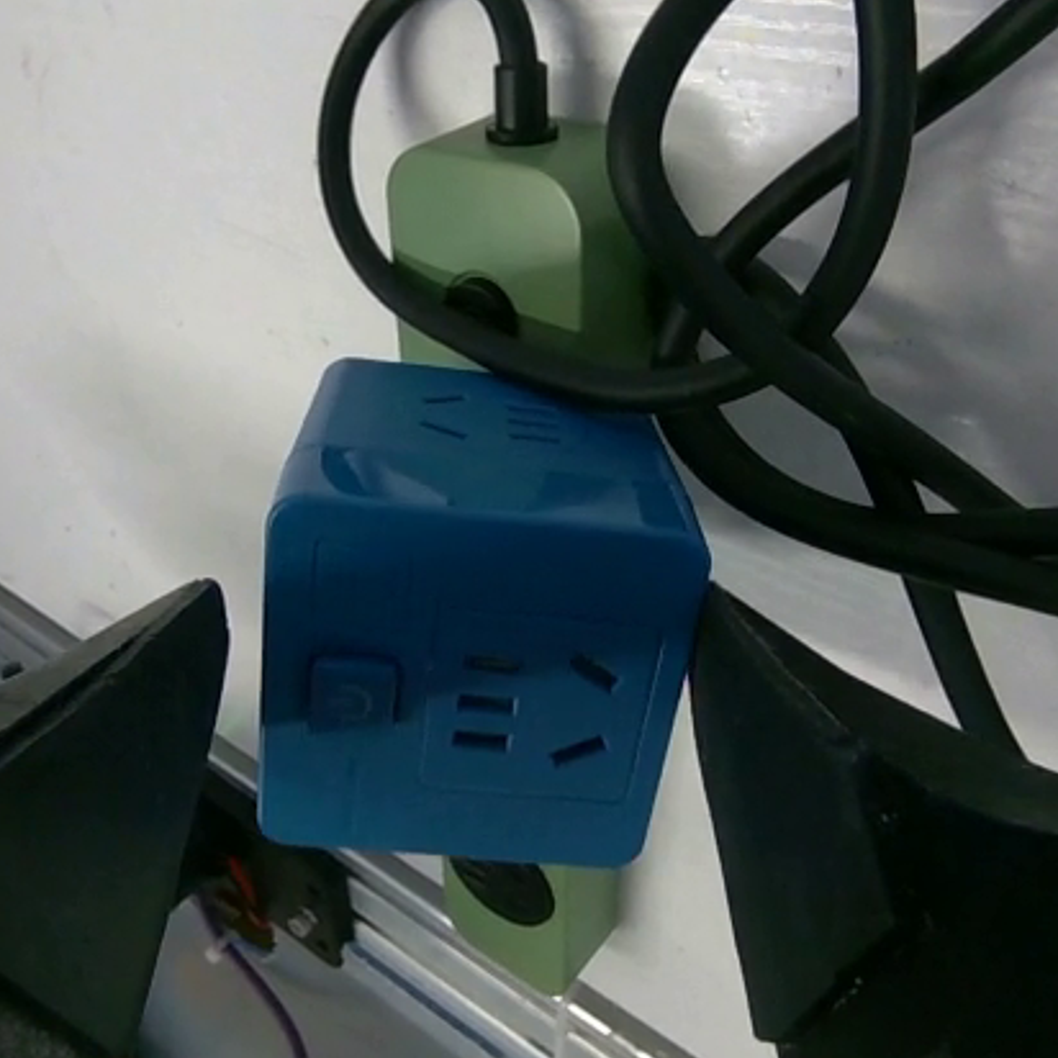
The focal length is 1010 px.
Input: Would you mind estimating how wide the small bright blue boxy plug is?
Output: 5.7 centimetres
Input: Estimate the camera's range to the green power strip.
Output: 17.9 centimetres
